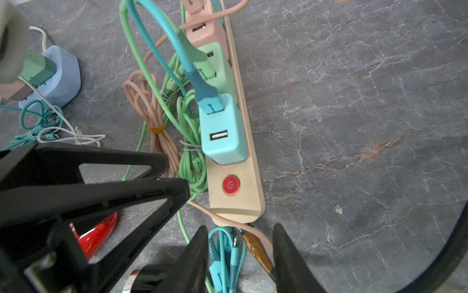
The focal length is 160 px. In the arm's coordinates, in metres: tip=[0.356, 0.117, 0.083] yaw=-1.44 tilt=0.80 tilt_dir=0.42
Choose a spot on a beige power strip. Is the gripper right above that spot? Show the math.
Beige power strip: at (235, 200)
Spot straight below the gripper: (259, 220)
Error right in the picture: about -0.011 m
Error up in the picture: about 0.018 m
Picture right, in the arm's axes = (cos(yaw), sin(yaw)) = (cos(-1.44), sin(-1.44)) = (0.130, -0.991)
Picture up, in the arm's axes = (-sin(yaw), cos(yaw)) = (0.991, 0.130)
Move = error right * picture right + error up * picture up = -0.011 * (0.130, -0.991) + 0.018 * (0.991, 0.130) = (0.016, 0.013) m
Target = tip + move = (0.356, 0.117) + (0.016, 0.013) = (0.372, 0.130) m
Distance to move = sqrt(0.016^2 + 0.013^2) = 0.021 m
Lined up (within 0.02 m)? 0.021 >= 0.02, so no
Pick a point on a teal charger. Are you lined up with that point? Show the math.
Teal charger: at (222, 136)
Spot straight below the gripper: (259, 220)
Error right in the picture: about -0.009 m
Error up in the picture: about 0.055 m
Picture right, in the arm's axes = (cos(yaw), sin(yaw)) = (cos(-1.44), sin(-1.44)) = (0.130, -0.991)
Picture up, in the arm's axes = (-sin(yaw), cos(yaw)) = (0.991, 0.130)
Move = error right * picture right + error up * picture up = -0.009 * (0.130, -0.991) + 0.055 * (0.991, 0.130) = (0.053, 0.016) m
Target = tip + move = (0.356, 0.117) + (0.053, 0.016) = (0.409, 0.133) m
Distance to move = sqrt(0.053^2 + 0.016^2) = 0.055 m
Lined up (within 0.02 m)? 0.055 >= 0.02, so no
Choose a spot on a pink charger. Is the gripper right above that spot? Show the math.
Pink charger: at (204, 30)
Spot straight below the gripper: (259, 220)
Error right in the picture: about -0.027 m
Error up in the picture: about 0.144 m
Picture right, in the arm's axes = (cos(yaw), sin(yaw)) = (cos(-1.44), sin(-1.44)) = (0.130, -0.991)
Picture up, in the arm's axes = (-sin(yaw), cos(yaw)) = (0.991, 0.130)
Move = error right * picture right + error up * picture up = -0.027 * (0.130, -0.991) + 0.144 * (0.991, 0.130) = (0.139, 0.045) m
Target = tip + move = (0.356, 0.117) + (0.139, 0.045) = (0.495, 0.162) m
Distance to move = sqrt(0.139^2 + 0.045^2) = 0.146 m
Lined up (within 0.02 m)? 0.146 >= 0.02, so no
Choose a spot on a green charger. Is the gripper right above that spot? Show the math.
Green charger: at (217, 65)
Spot straight below the gripper: (259, 220)
Error right in the picture: about -0.017 m
Error up in the picture: about 0.113 m
Picture right, in the arm's axes = (cos(yaw), sin(yaw)) = (cos(-1.44), sin(-1.44)) = (0.130, -0.991)
Picture up, in the arm's axes = (-sin(yaw), cos(yaw)) = (0.991, 0.130)
Move = error right * picture right + error up * picture up = -0.017 * (0.130, -0.991) + 0.113 * (0.991, 0.130) = (0.110, 0.032) m
Target = tip + move = (0.356, 0.117) + (0.110, 0.032) = (0.466, 0.149) m
Distance to move = sqrt(0.110^2 + 0.032^2) = 0.115 m
Lined up (within 0.02 m)? 0.115 >= 0.02, so no
